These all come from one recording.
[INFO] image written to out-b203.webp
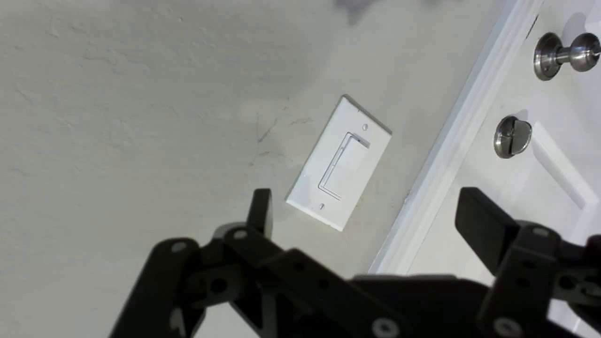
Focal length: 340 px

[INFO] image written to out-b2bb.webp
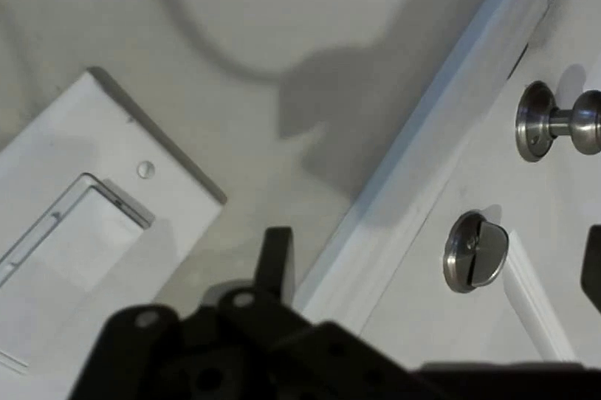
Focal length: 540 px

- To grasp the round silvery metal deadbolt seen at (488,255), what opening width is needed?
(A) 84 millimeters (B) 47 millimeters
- (B)
